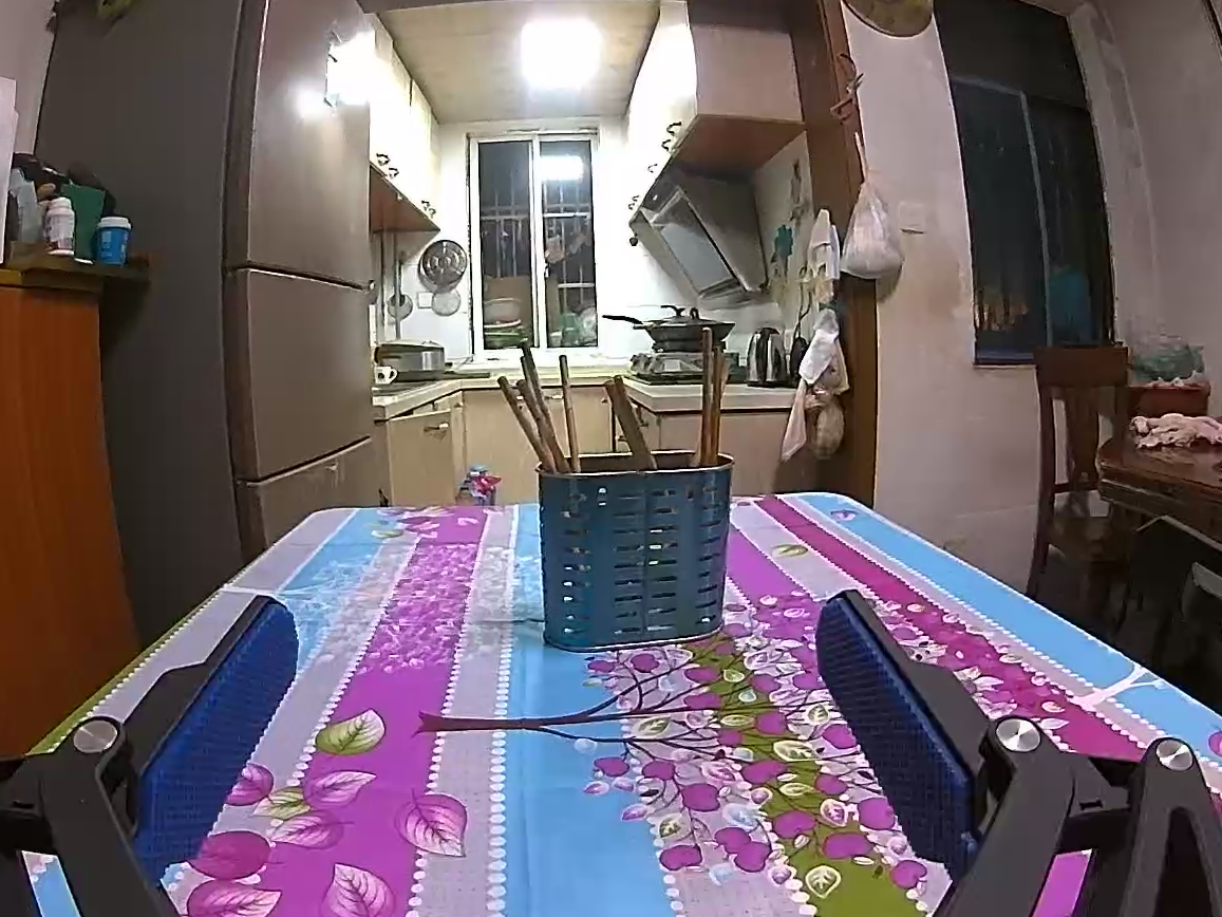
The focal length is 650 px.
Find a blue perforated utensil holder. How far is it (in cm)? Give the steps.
Position in the image: (635, 544)
Edge pixels: (542, 554), (725, 547)
Apparent size = √((725 - 542)² + (554 - 547)²) = 183 px
Actual size ≈ 14.0 cm
Distance = focal length × actual size / apparent size = 650 × 14.0 / 183 = 49.7 cm
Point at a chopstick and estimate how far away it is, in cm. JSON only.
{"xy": [552, 463], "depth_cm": 47.2}
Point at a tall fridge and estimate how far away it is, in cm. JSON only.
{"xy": [188, 91], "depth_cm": 92.8}
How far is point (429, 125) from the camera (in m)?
3.28
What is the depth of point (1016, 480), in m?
1.65
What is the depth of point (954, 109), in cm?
154.7
